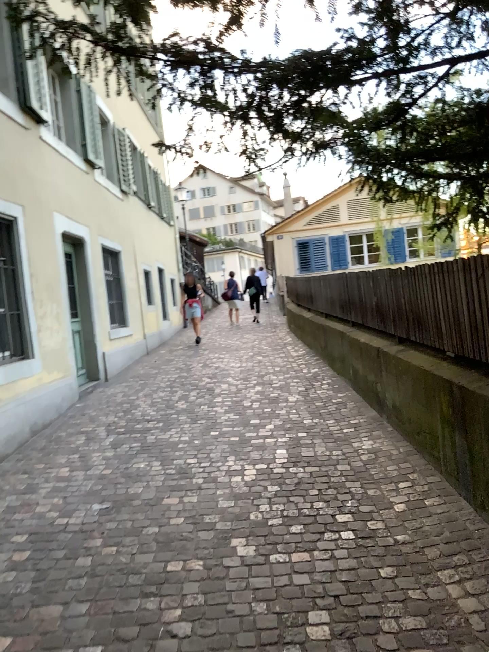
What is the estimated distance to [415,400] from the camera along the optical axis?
3.97m

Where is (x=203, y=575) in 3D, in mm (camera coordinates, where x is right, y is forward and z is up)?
(-193, 2645, -1253)

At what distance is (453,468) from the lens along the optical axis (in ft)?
10.8

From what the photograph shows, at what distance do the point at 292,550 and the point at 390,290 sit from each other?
7.84 ft

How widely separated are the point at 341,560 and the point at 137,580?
101cm

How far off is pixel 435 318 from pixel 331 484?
51.2 inches

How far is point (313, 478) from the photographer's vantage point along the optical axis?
3.73 meters

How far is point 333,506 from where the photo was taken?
3.28m

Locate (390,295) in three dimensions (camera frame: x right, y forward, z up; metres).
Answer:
(1.21, 4.50, 0.19)

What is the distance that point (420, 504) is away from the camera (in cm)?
318

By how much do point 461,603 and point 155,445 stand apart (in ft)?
9.68

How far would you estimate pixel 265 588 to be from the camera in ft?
8.22

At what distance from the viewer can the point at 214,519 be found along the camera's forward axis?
3.24 metres

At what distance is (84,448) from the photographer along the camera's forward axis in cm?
474

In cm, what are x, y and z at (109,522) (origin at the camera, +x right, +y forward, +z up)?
(-81, 330, -124)

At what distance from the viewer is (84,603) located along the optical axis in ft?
8.16

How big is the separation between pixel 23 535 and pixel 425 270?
3007 millimetres
